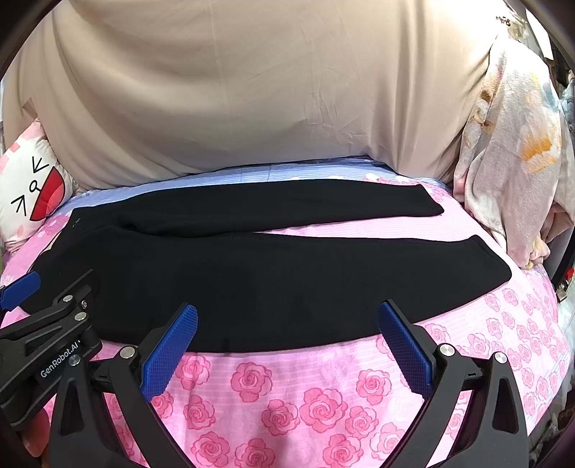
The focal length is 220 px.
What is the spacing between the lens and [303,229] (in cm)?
35.1

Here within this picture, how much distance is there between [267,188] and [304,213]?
0.121 meters

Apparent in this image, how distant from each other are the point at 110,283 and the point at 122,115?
382mm

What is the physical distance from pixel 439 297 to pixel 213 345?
0.266m

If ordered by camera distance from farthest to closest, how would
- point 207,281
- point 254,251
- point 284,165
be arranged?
point 284,165 > point 254,251 > point 207,281

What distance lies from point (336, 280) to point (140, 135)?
1.708 ft

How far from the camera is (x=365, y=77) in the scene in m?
0.364

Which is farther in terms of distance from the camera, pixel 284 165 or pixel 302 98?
pixel 284 165

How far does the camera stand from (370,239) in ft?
1.030

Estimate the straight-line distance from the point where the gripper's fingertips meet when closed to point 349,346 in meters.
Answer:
0.105

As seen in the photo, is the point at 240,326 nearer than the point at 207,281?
Yes

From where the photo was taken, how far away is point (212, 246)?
29.8 centimetres

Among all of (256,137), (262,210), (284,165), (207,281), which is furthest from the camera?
(284,165)

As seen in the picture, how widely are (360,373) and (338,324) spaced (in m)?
0.057

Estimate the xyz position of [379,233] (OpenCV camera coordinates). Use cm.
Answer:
(14.8, -1.5, 34.3)

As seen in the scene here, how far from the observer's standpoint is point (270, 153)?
49.6 centimetres

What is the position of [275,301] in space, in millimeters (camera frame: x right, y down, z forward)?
(-14, 63, 232)

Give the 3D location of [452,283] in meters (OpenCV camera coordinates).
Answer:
(0.227, 0.057, 0.242)

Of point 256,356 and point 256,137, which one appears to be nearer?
point 256,356

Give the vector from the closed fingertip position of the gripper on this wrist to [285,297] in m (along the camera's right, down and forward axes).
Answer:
(-0.004, 0.023, 0.107)

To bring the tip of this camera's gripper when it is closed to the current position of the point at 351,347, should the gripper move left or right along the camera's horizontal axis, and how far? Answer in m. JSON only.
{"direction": "right", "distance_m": 0.059}

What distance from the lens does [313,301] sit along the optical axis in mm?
231

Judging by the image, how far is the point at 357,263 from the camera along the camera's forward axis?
0.903 ft

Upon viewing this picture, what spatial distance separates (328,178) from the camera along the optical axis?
509 millimetres

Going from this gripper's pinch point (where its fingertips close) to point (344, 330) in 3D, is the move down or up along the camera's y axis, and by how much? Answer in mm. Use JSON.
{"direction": "down", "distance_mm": 50}

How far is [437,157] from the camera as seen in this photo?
1.616 ft

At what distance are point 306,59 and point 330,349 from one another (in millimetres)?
476
